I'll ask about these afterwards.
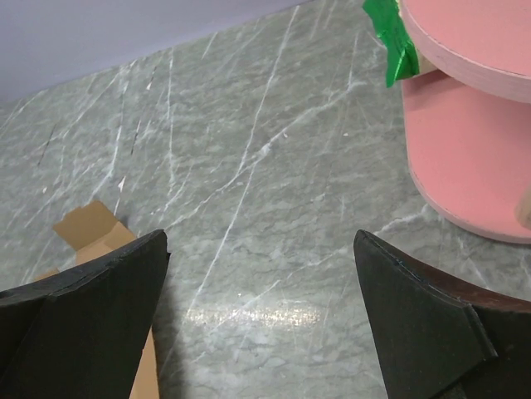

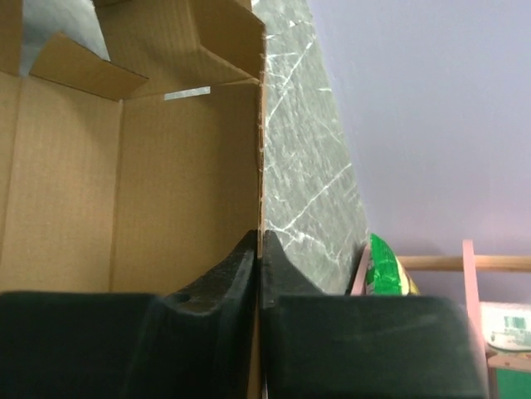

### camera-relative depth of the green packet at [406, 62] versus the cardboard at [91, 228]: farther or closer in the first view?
closer

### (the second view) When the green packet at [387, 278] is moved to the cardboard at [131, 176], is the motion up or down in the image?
up

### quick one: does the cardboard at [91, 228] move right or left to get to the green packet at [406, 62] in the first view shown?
right

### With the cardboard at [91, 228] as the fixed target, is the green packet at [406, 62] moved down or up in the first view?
down

